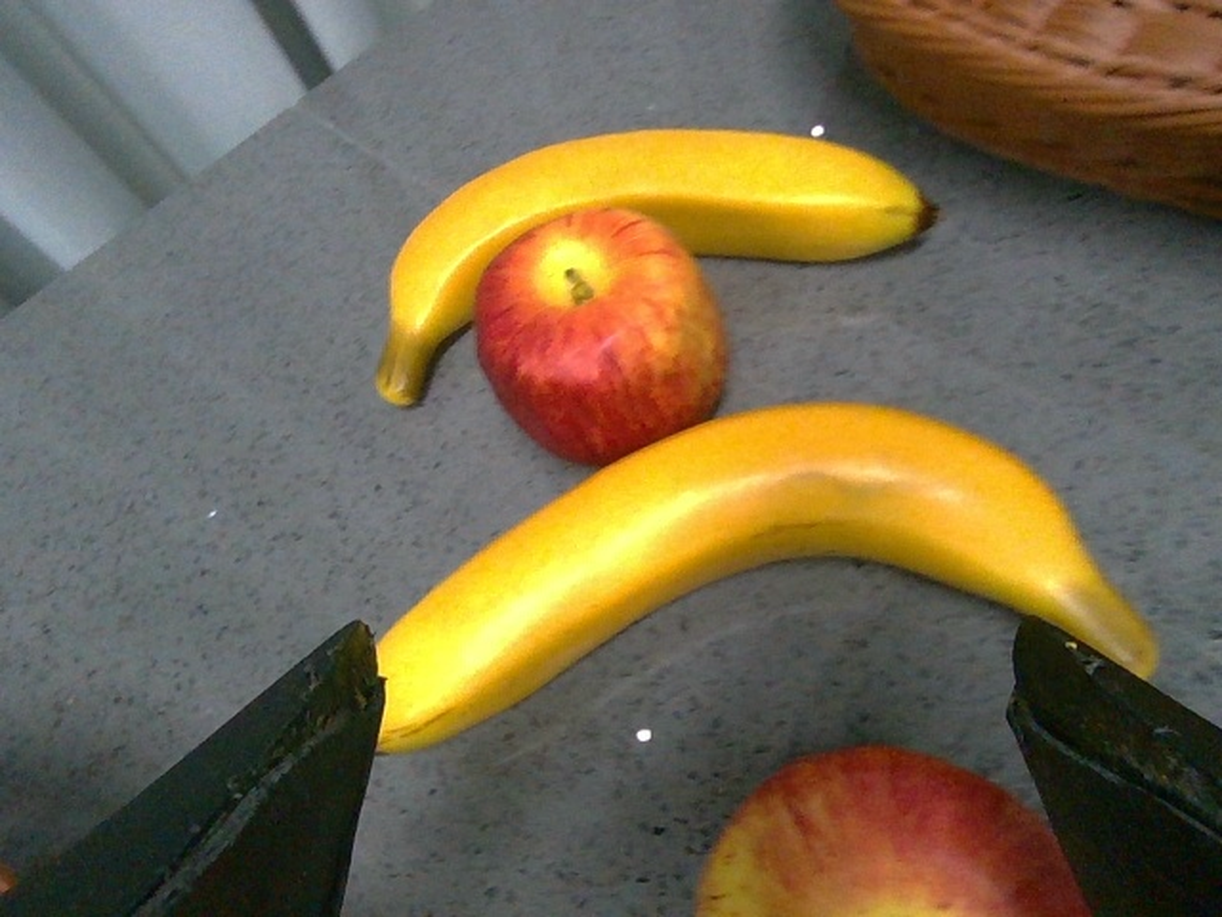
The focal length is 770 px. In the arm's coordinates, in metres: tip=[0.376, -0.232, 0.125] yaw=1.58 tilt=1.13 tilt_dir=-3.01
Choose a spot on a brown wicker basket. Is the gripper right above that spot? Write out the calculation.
Brown wicker basket: pixel (1093, 90)
Where the gripper would land: (747, 793)
Gap right in the image ~ 0.111 m
Gap up in the image ~ 0.157 m
Image right, in the arm's axes = (cos(yaw), sin(yaw)) = (cos(1.58), sin(1.58)) = (-0.009, 1.000)
Image up, in the arm's axes = (-sin(yaw), cos(yaw)) = (-1.000, -0.009)
Move = gap right * image right + gap up * image up = 0.111 * (-0.009, 1.000) + 0.157 * (-1.000, -0.009) = (-0.158, 0.110) m
Target = tip + move = (0.376, -0.232) + (-0.158, 0.110) = (0.218, -0.122) m
Length of the move = sqrt((-0.158)**2 + 0.110**2) = 0.193 m
Lined up (within 0.02 m)? 0.193 >= 0.02, so no
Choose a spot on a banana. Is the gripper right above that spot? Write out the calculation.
Banana: pixel (871, 482)
Where the gripper would land: (747, 793)
Gap right in the image ~ 0.039 m
Gap up in the image ~ 0.061 m
Image right, in the arm's axes = (cos(yaw), sin(yaw)) = (cos(1.58), sin(1.58)) = (-0.009, 1.000)
Image up, in the arm's axes = (-sin(yaw), cos(yaw)) = (-1.000, -0.009)
Move = gap right * image right + gap up * image up = 0.039 * (-0.009, 1.000) + 0.061 * (-1.000, -0.009) = (-0.061, 0.038) m
Target = tip + move = (0.376, -0.232) + (-0.061, 0.038) = (0.315, -0.194) m
Length of the move = sqrt((-0.061)**2 + 0.038**2) = 0.072 m
Lined up (within 0.02 m)? 0.072 >= 0.02, so no
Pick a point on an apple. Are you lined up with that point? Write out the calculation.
Apple: pixel (600, 333)
Where the gripper would land: (747, 793)
Gap right in the image ~ -0.022 m
Gap up in the image ~ 0.096 m
Image right, in the arm's axes = (cos(yaw), sin(yaw)) = (cos(1.58), sin(1.58)) = (-0.009, 1.000)
Image up, in the arm's axes = (-sin(yaw), cos(yaw)) = (-1.000, -0.009)
Move = gap right * image right + gap up * image up = -0.022 * (-0.009, 1.000) + 0.096 * (-1.000, -0.009) = (-0.096, -0.023) m
Target = tip + move = (0.376, -0.232) + (-0.096, -0.023) = (0.280, -0.255) m
Length of the move = sqrt((-0.096)**2 + (-0.023)**2) = 0.099 m
Lined up (within 0.02 m)? 0.099 >= 0.02, so no
